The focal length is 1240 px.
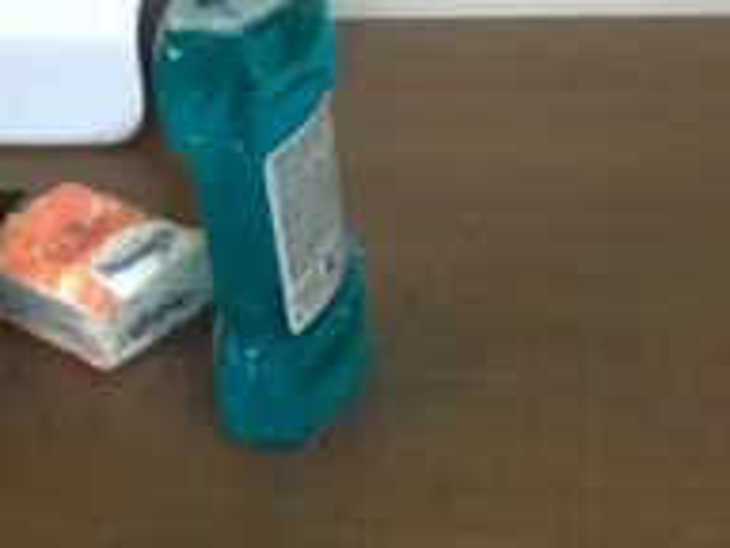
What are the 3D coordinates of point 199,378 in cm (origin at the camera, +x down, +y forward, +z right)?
(3.2, 40.5, -5.1)

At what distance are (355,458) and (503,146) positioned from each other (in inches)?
7.39

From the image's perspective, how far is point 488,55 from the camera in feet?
1.92

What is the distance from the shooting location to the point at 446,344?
40.4 centimetres

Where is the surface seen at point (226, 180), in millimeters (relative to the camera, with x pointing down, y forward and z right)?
(-24, 319, -34)

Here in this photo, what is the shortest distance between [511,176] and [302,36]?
19.3 cm

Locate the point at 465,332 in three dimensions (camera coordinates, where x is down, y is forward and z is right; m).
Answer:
(0.019, 0.407, 0.034)

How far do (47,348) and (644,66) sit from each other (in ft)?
0.96

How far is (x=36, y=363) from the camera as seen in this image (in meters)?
0.42

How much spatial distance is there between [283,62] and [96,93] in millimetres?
240

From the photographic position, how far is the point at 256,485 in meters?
0.36

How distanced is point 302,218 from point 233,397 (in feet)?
0.20

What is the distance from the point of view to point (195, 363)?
41.0cm

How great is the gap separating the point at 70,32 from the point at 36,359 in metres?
0.16

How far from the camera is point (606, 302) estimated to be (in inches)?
16.19

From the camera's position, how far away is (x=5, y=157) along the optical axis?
1.796ft

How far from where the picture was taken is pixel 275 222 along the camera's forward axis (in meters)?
0.33

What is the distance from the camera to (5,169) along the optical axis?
0.54 meters
